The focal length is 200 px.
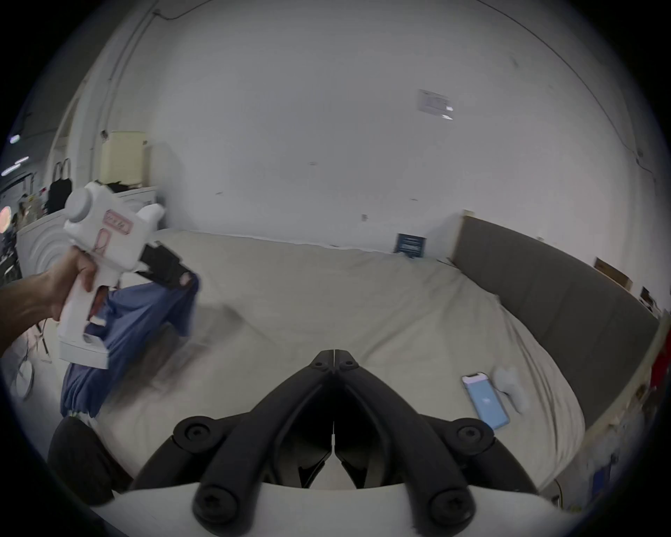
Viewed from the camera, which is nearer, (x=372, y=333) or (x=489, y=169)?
(x=372, y=333)

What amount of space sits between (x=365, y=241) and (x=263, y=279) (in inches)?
28.43

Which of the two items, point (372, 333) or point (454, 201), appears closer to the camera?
point (372, 333)

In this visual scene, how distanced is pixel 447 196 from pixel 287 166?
0.986 m

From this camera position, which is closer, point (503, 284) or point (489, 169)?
point (503, 284)

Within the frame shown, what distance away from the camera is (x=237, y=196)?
3.787ft

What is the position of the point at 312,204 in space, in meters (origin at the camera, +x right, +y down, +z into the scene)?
(-0.138, -0.384, 1.140)

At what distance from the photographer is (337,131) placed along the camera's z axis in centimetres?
97.0

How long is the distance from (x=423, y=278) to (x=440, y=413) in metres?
0.598

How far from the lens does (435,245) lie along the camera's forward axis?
45.54 inches

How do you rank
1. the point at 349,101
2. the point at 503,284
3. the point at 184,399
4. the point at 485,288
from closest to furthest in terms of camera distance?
the point at 184,399
the point at 503,284
the point at 485,288
the point at 349,101

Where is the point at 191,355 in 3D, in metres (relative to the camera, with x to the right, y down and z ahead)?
(-0.300, 0.181, 0.317)

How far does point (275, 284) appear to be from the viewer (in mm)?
628

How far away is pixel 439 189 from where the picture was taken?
3.377 ft

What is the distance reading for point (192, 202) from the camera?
1.191 m

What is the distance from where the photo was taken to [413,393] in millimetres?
314

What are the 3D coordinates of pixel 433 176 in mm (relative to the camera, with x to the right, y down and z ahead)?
(578, -547, 1006)

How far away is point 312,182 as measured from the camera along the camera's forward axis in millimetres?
1094

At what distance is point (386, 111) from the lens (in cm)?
89.1

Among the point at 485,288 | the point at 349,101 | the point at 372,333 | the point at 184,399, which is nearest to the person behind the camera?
the point at 184,399

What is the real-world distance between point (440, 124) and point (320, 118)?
71.9cm

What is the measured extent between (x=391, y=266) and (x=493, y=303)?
47.6 centimetres

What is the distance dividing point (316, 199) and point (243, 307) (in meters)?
0.828
